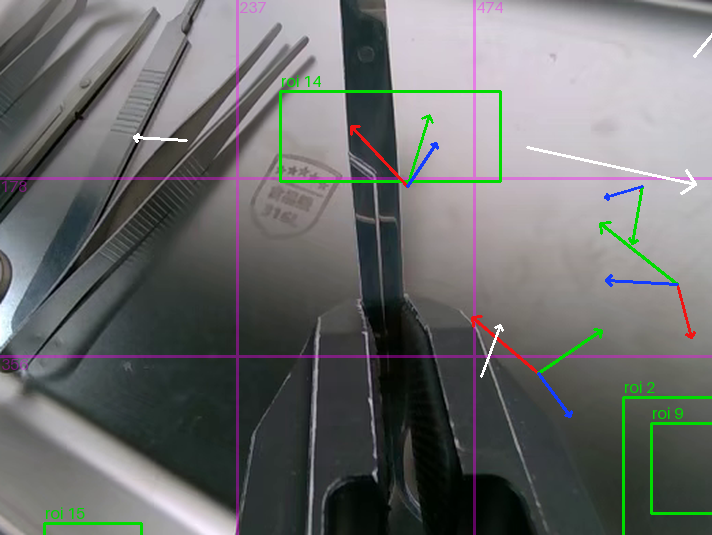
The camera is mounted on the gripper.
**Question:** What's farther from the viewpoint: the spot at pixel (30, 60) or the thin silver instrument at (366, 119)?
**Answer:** The spot at pixel (30, 60)

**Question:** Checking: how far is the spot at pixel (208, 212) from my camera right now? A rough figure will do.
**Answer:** 5 inches

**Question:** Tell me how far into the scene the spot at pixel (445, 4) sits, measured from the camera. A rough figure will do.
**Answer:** 6 inches

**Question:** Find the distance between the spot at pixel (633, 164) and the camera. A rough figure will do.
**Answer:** 5 inches

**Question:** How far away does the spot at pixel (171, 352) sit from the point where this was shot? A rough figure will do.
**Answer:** 5 inches

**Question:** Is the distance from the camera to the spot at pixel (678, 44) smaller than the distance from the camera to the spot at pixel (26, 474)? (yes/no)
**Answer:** No

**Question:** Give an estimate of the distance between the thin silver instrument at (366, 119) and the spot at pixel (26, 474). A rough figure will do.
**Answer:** 4 inches

